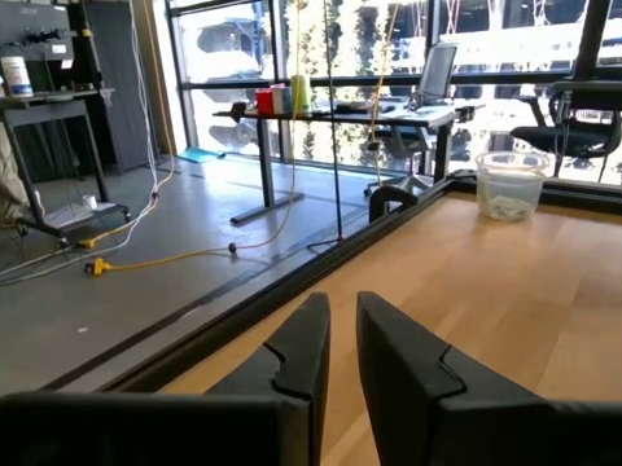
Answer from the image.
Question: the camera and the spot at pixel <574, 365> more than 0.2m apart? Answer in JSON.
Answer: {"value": true}

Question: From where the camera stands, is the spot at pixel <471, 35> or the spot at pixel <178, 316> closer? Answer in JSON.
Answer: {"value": "spot at pixel <178, 316>"}

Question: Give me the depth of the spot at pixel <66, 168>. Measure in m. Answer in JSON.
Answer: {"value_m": 3.62}

